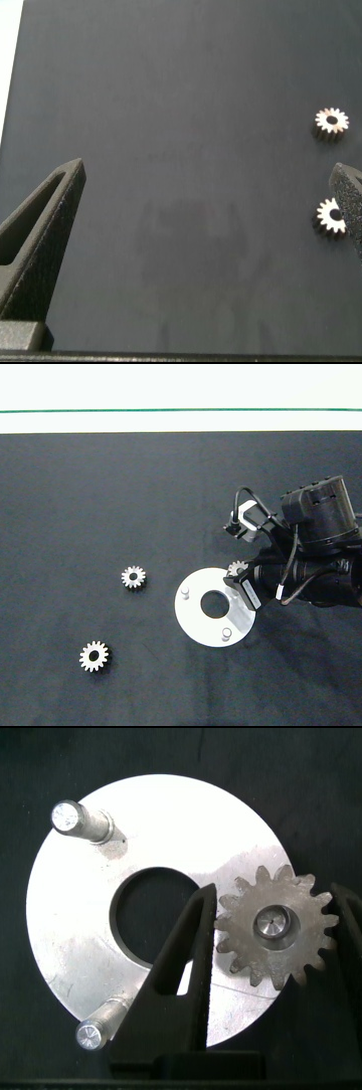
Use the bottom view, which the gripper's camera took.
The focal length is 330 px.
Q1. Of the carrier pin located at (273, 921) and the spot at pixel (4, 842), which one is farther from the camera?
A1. The spot at pixel (4, 842)

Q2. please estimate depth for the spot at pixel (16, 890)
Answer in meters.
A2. 0.190 meters

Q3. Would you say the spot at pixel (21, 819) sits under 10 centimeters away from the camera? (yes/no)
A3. No

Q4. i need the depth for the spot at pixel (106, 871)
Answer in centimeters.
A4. 17.0 centimeters

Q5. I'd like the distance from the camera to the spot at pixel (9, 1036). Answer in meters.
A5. 0.200 meters

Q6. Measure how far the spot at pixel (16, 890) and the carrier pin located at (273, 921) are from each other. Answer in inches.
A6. 5.6 inches

